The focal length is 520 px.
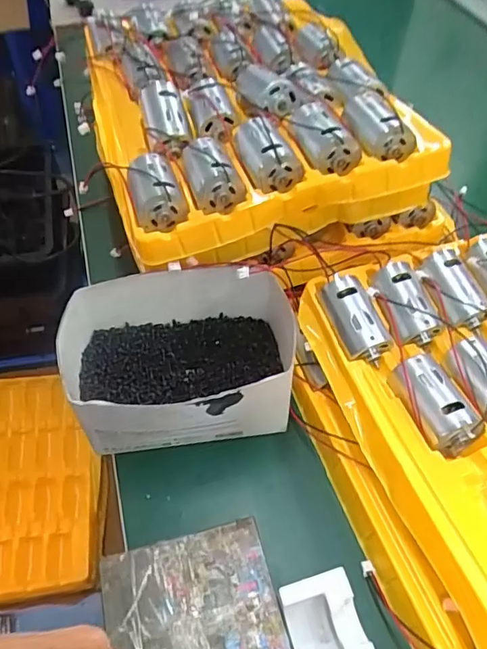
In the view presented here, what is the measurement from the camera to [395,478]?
31.1cm

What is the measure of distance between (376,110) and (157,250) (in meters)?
0.19

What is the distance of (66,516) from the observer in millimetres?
799

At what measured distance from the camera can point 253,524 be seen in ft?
1.07

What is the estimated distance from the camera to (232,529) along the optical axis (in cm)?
32.8

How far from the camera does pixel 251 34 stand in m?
0.52

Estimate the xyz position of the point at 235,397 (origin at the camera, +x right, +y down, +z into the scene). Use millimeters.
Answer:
(-5, 44, 313)

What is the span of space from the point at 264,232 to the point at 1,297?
59.1 cm

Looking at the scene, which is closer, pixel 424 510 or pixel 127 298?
pixel 424 510

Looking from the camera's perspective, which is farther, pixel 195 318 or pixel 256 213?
pixel 195 318

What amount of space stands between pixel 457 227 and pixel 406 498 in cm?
25.6

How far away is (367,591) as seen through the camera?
31.5cm

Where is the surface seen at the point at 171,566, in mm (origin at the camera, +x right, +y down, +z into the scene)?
(-44, 147, 313)

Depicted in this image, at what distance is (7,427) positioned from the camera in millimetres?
870

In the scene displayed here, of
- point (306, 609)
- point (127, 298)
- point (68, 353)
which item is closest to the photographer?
point (306, 609)

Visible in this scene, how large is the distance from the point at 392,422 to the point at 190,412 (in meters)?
0.13

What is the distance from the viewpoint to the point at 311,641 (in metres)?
0.29

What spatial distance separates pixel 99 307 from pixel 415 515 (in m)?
0.25

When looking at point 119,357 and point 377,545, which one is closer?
point 377,545

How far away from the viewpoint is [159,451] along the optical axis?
1.224 feet

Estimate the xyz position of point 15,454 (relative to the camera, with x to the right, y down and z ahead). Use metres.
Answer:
(-0.375, 0.214, 0.848)

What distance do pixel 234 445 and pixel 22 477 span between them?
0.59 metres

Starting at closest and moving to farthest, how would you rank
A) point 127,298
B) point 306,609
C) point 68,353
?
point 306,609, point 68,353, point 127,298
